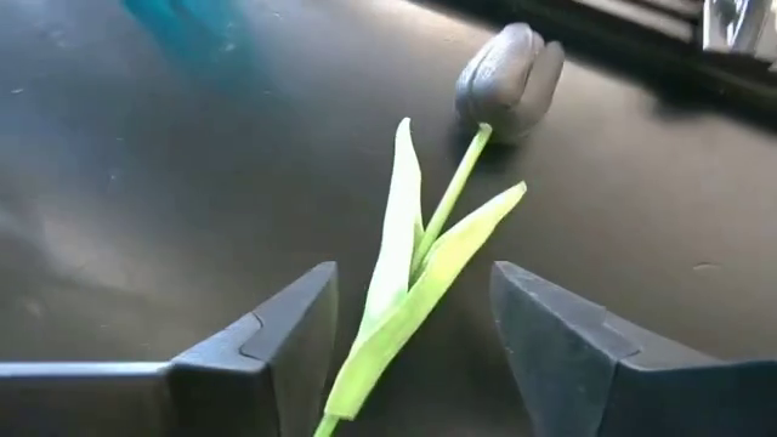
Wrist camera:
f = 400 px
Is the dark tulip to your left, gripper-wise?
no
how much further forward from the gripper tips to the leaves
2.5 centimetres
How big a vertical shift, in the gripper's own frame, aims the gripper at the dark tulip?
up by 5.6 centimetres
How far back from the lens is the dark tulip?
13.8 centimetres
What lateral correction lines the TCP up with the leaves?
left by 0.3 centimetres
